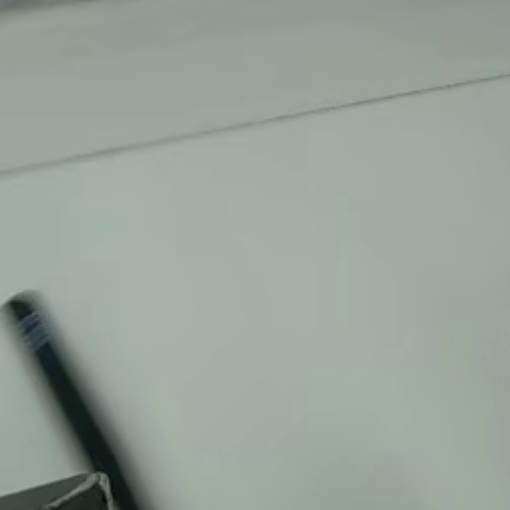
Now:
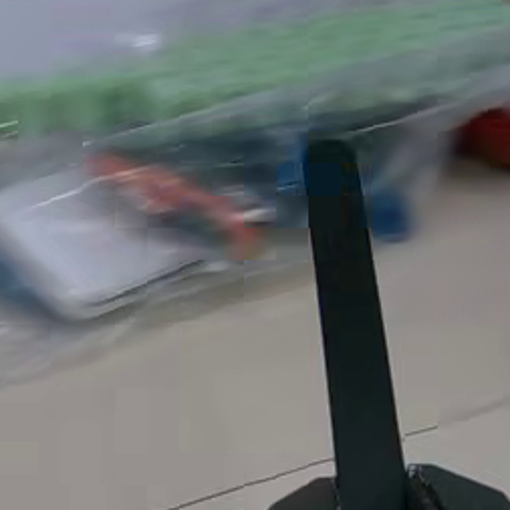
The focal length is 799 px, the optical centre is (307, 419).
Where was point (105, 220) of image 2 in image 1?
out of view
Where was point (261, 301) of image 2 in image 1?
out of view
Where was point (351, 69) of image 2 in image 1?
out of view
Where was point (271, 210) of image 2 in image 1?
out of view
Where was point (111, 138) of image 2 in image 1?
out of view
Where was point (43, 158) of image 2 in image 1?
out of view
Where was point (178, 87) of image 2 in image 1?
out of view
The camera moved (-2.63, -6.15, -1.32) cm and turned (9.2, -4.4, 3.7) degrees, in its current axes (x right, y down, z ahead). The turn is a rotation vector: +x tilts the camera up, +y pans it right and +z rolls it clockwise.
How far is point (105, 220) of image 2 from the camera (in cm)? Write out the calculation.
Same point in image 1: out of view, so can't triangulate
Depth by eye ~ 33.3 cm
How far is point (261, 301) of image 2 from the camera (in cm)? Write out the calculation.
Same point in image 1: out of view, so can't triangulate
Depth by eye ~ 35.8 cm
